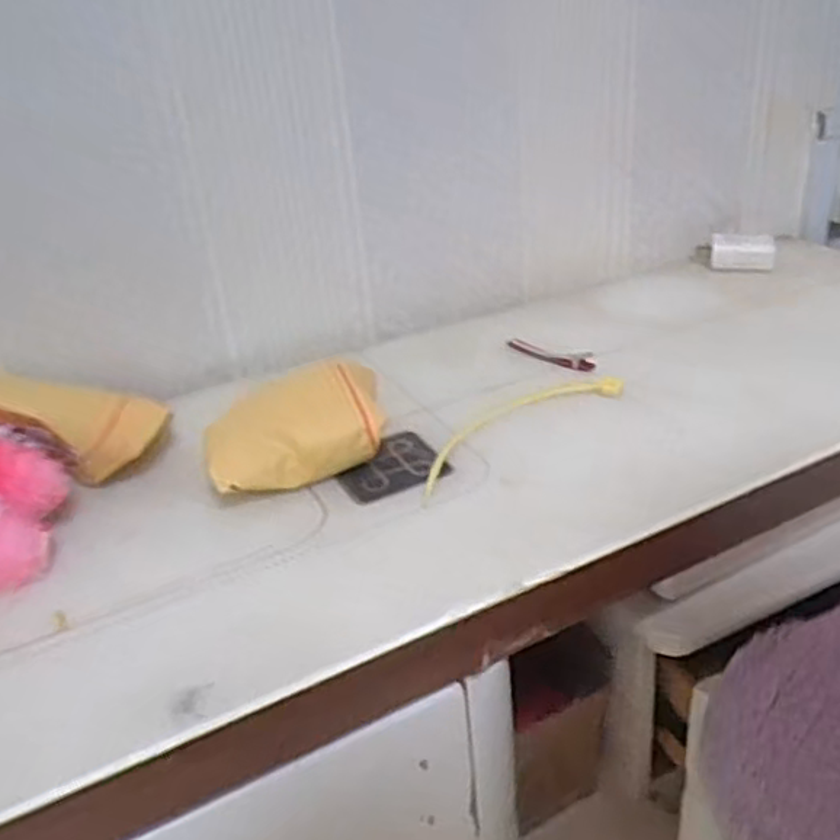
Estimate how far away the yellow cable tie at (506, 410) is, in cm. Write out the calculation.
Edges: (425, 486), (623, 381)
Physical size ≈ 15.3 cm
Apparent size = √((623 − 425)² + (486 − 381)²) = 224 px
Focal length ≈ 860 px
Distance from the camera = focal length × physical size / apparent size = 860 × 15.3 / 224 = 58.7 cm
